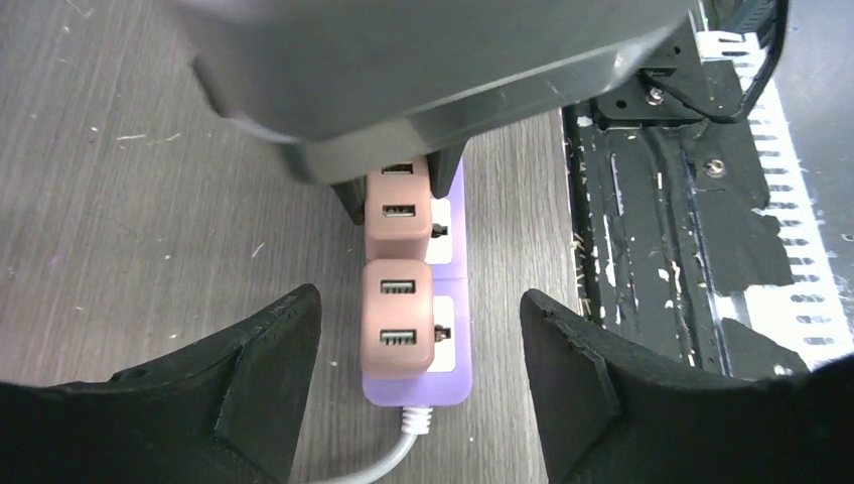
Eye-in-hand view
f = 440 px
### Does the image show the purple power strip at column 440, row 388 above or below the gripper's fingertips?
below

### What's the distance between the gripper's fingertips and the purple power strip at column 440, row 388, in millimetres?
59

